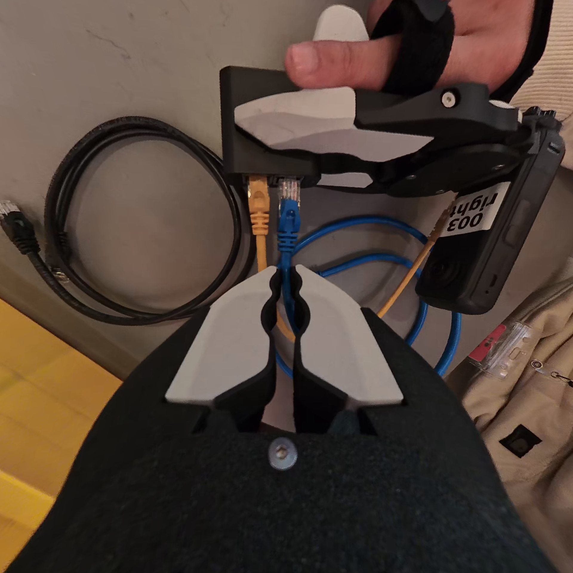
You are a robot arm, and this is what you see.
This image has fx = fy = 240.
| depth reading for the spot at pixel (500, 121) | 10.2cm |
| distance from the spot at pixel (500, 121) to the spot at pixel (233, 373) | 14.6cm |
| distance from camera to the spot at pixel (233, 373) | 6.9cm |
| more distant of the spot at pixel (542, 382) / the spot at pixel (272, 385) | The spot at pixel (542, 382) |
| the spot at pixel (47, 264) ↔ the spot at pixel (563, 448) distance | 52.2cm |
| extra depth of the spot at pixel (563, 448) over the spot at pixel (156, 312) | 5.5cm |
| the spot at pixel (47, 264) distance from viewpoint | 17.5cm |
